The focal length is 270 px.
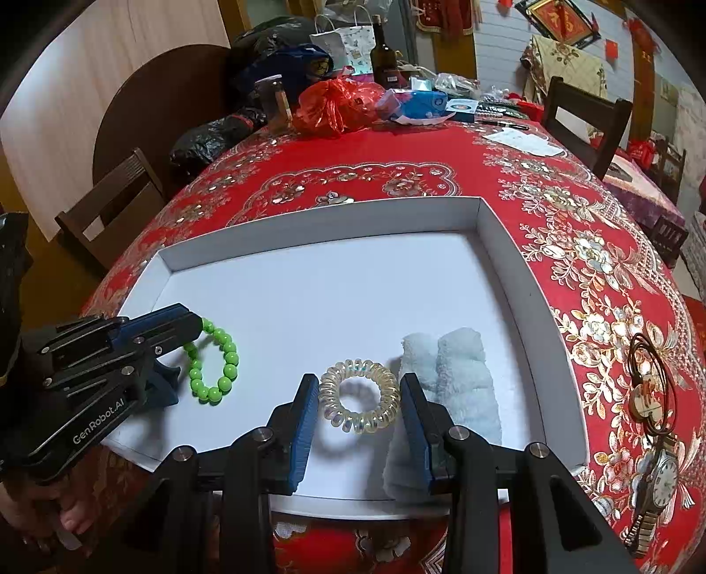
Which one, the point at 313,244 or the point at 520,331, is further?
the point at 313,244

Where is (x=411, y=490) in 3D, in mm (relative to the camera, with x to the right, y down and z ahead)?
(23, 71, 92)

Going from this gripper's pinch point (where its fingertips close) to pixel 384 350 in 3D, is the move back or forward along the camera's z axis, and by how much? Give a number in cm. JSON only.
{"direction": "forward", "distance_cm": 3.4}

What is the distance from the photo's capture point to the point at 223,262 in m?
0.253

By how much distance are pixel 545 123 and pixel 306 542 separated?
99.5cm

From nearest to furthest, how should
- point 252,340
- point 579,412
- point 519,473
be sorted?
point 519,473
point 579,412
point 252,340

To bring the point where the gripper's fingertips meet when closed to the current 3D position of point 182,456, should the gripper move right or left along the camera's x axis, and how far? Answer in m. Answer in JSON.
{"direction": "left", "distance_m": 0.053}

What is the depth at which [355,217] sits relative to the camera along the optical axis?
221 mm

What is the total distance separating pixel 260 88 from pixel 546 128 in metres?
0.810

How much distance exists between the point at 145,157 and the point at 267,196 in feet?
2.584

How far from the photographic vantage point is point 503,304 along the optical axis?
0.548 ft

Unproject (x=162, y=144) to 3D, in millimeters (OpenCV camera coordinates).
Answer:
(-726, -640, 682)

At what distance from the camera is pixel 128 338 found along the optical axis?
120 millimetres

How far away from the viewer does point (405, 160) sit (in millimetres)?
341

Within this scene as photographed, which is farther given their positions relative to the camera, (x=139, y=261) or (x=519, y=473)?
(x=139, y=261)

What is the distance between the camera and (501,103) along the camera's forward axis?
58.0 centimetres

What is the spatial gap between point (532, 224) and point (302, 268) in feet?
0.738

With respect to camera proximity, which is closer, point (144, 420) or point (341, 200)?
point (144, 420)

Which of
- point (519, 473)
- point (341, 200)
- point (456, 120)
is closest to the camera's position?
point (519, 473)

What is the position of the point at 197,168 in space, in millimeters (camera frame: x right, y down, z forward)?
(-482, -447, 645)

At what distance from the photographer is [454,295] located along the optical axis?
179 mm

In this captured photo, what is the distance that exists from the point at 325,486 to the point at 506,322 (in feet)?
0.481

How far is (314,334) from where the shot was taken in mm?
178

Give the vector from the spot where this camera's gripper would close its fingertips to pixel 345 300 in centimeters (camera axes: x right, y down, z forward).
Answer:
(-0.8, -4.6, 6.3)

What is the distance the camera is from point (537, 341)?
5.17 inches

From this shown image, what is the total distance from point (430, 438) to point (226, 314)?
0.186 m

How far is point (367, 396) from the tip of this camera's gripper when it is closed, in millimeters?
16
